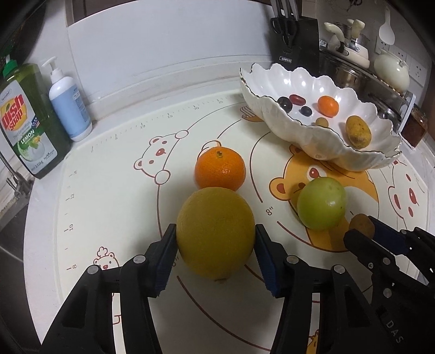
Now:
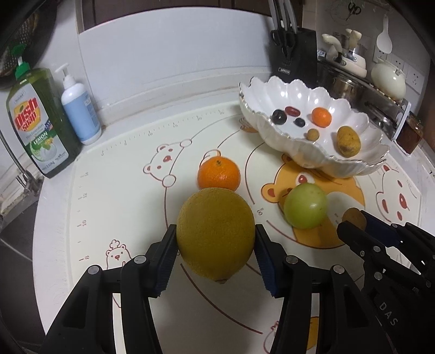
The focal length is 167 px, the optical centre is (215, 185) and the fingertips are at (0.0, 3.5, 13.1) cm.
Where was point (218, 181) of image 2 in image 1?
[219, 176]
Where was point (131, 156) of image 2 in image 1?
[122, 151]
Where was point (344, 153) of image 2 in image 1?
[355, 144]
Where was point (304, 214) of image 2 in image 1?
[322, 214]
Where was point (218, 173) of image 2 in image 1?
[220, 166]
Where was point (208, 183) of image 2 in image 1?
[208, 178]
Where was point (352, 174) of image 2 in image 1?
[368, 167]
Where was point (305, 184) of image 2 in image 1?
[320, 178]
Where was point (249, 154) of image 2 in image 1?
[253, 145]
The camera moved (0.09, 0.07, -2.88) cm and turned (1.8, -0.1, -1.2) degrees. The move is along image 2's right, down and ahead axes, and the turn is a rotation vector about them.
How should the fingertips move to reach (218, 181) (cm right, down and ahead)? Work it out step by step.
Same point in image 1: (219, 176)
Lens distortion: small
With the camera's turn undone = (219, 176) rotated by (-1.8, 0.1, 1.2) degrees = (219, 181)
Parallax in x = 219 - 218 = 1 px, too small to triangulate
Depth by eye ≈ 16.8 cm
Right of the camera = (x - centre x) * depth / focal length = (218 - 215) * 16.8 / 167 = 0.3 cm
Down from the camera = (y - centre y) * depth / focal length = (181 - 185) * 16.8 / 167 = -0.4 cm
From the fingertips = (right, down, depth) - fingertips = (0.3, -0.4, 16.8) - (0.0, 3.5, 13.1) = (0.3, -3.9, 3.7) cm
Between the fingers? no
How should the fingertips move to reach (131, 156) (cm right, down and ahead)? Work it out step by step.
Same point in image 1: (122, 151)
Lens distortion: too large to triangulate
Depth by eye ≈ 24.2 cm
Right of the camera ≈ -13.4 cm
Down from the camera ≈ -4.5 cm
From the fingertips = (right, down, depth) - fingertips = (-13.4, -4.5, 24.2) - (0.0, 3.5, 13.1) = (-13.4, -8.0, 11.1) cm
Between the fingers? no
